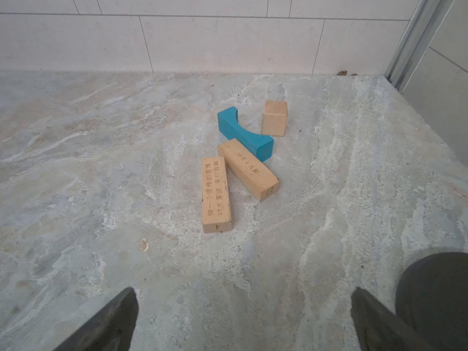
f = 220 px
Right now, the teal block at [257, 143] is 6.5 in from the gripper tips.
